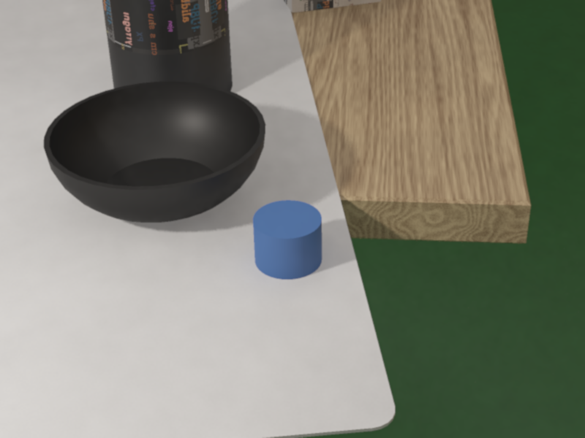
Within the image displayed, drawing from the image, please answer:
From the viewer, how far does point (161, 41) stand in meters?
0.611

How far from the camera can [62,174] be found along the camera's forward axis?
51.0 cm

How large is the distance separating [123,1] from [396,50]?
20.1 cm

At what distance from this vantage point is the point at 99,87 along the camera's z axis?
2.198 feet

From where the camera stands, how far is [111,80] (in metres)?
0.678

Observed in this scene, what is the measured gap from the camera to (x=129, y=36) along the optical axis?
0.614 m

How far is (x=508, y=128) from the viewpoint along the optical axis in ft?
2.029

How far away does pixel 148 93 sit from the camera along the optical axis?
58.8 centimetres

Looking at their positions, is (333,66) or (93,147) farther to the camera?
(333,66)

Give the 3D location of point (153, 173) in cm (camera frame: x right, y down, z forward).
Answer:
(-7.6, -2.5, 57.3)

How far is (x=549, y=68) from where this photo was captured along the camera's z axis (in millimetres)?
2541

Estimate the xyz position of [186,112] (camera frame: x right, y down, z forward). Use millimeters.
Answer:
(-60, -61, 590)

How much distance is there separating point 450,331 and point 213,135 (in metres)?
1.210

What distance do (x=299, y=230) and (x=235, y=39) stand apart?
10.85 inches

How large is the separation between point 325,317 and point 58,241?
14.7 centimetres

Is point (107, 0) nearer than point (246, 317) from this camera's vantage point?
No

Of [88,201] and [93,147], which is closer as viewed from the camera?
[88,201]
